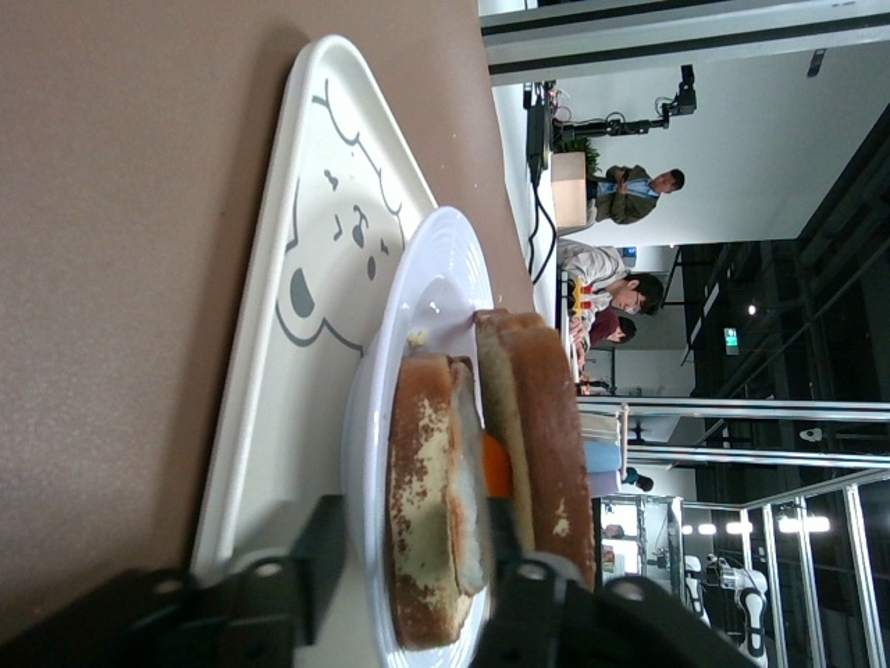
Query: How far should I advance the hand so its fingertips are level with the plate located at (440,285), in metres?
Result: ~0.094 m.
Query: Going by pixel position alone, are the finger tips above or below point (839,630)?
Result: Above.
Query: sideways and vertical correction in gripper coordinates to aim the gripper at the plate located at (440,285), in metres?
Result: Right by 0.006 m, up by 0.079 m.
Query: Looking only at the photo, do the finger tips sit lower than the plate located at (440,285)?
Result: Yes.
